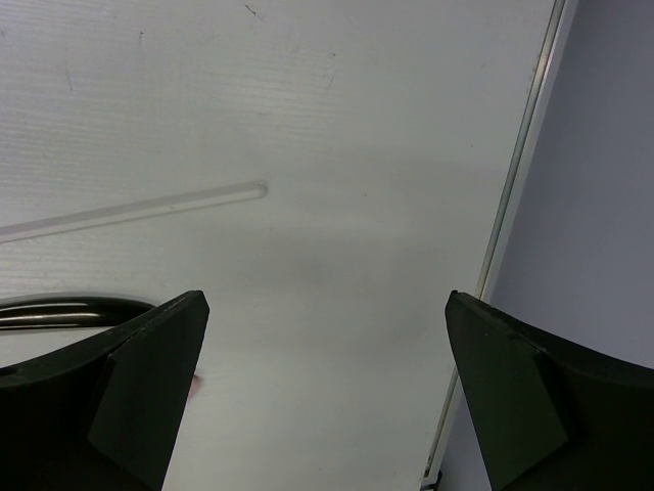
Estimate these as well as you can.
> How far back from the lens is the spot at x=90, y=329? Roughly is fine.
23 centimeters.
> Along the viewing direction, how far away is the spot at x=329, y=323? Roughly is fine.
27 centimeters.
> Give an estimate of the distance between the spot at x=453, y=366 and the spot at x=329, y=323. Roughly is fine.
12 centimeters.
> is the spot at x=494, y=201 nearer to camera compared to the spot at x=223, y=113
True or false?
False.
